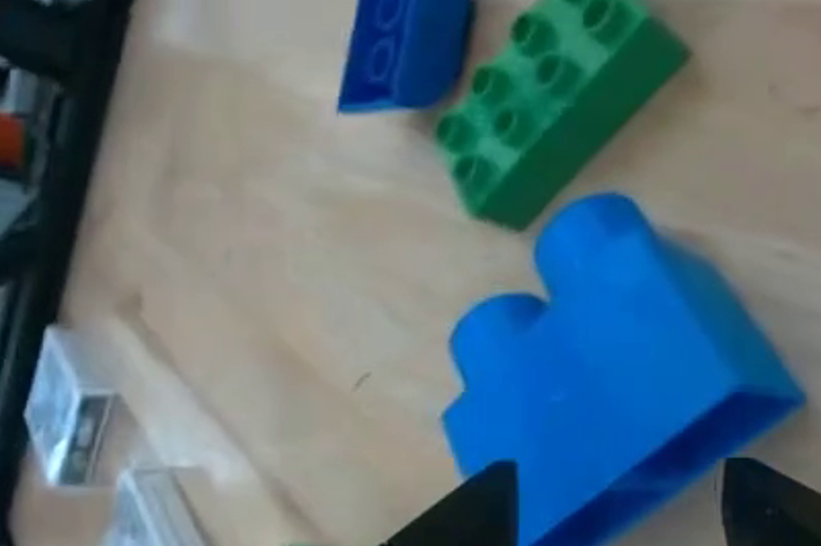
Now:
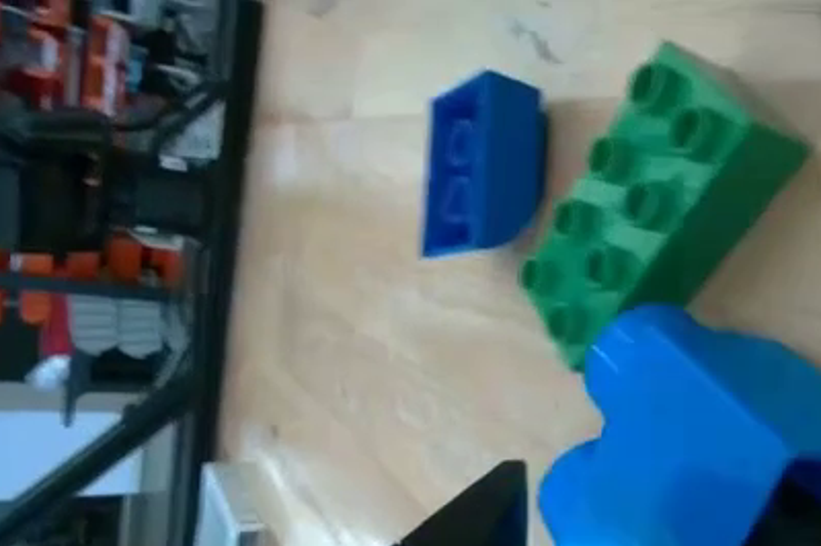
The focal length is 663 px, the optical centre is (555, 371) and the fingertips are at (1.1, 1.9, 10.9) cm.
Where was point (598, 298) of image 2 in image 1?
[501, 152]
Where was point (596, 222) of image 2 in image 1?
[509, 86]
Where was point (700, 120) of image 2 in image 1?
[609, 7]
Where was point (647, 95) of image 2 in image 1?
out of view
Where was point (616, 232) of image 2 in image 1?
[525, 96]
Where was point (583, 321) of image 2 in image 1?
[486, 170]
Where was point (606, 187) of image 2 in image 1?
[521, 60]
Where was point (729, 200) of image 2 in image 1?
[621, 82]
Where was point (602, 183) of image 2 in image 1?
[518, 56]
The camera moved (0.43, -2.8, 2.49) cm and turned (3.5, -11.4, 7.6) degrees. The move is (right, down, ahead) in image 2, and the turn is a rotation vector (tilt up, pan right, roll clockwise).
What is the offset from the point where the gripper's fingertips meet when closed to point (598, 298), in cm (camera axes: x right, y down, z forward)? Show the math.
Match in image 1: (501, 152)
Lens distortion: small
Without the rotation = (501, 152) rotated by (-3.5, 11.4, -7.6) degrees = (607, 196)
Parallax in y = 196 − 298 = -102 px
Pixels from centre = 196 − 371 = -175 px
Depth = (focal length × move down − pixels from centre × move ahead) / parallax = (663 × (-2.8) − (-175) × 2.49) / (-102) = (-1856.4 − (-435.75)) / (-102) = -1420.65 / (-102) = 13.9 cm
Right of the camera = (x − centre x) × depth / focal length = (598 − 555) × 13.9 / 663 = 0.9 cm
Down from the camera = (y − centre y) × depth / focal length = (298 − 371) × 13.9 / 663 = -1.5 cm
From the fingertips = (right, down, depth) − fingertips = (0.9, -1.5, 13.9) − (1.1, 1.9, 10.9) = (-0.2, -3.4, 3.0) cm
If I closed now, would that point be between the fingertips? no
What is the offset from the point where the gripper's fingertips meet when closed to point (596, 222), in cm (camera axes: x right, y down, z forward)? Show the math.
Match in image 1: (509, 86)
Lens distortion: small
Without the rotation = (509, 86) rotated by (-3.5, 11.4, -7.6) degrees = (607, 132)
Parallax in y = 132 − 222 = -90 px
Pixels from centre = 132 − 371 = -239 px
Depth = (focal length × move down − pixels from centre × move ahead) / parallax = (663 × (-2.8) − (-239) × 2.49) / (-90) = (-1856.4 − (-595.11)) / (-90) = -1261.29 / (-90) = 14.0 cm
Right of the camera = (x − centre x) × depth / focal length = (596 − 555) × 14.0 / 663 = 0.9 cm
Down from the camera = (y − centre y) × depth / focal length = (222 − 371) × 14.0 / 663 = -3.1 cm
From the fingertips = (right, down, depth) − fingertips = (0.9, -3.1, 14.0) − (1.1, 1.9, 10.9) = (-0.2, -5.0, 3.1) cm
If I closed now, would that point be between the fingertips? no
